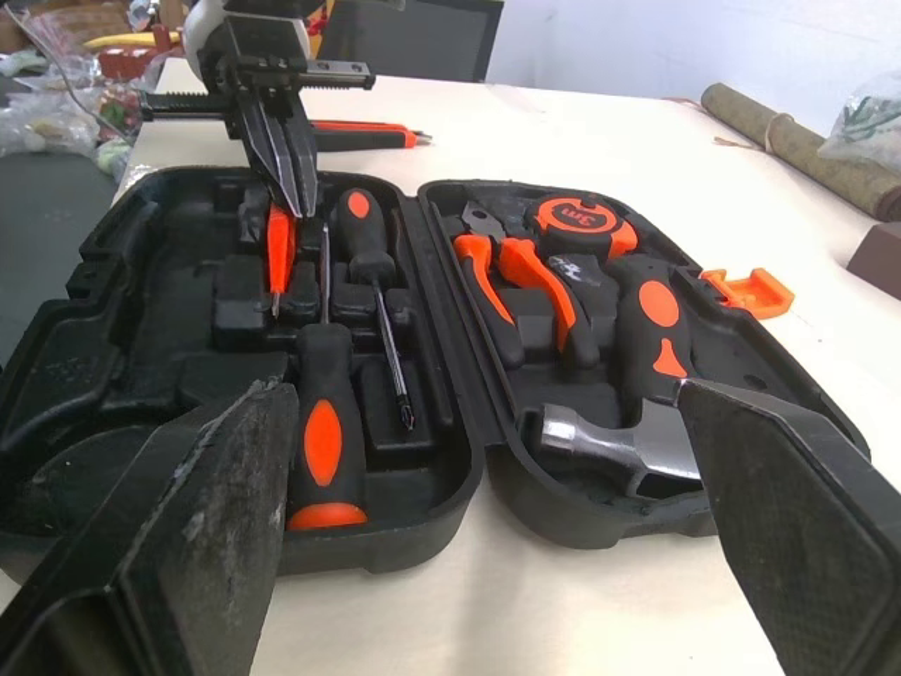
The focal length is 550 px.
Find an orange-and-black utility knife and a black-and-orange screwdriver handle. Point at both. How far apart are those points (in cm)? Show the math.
Orange-and-black utility knife: at (521, 266), depth ≈ 27.8 cm
Black-and-orange screwdriver handle: at (652, 324), depth ≈ 23.3 cm
Offset in the image plane ≈ 5.8 cm
Depth offset = 27.8 − 23.3 = 4.5 cm
Total distance = √(offset in the image plane² + depth offset²) = √(5.8² + 4.5²) = 7.3 cm
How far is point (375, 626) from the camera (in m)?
0.145
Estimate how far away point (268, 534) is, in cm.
8.1
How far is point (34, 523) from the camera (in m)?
0.143
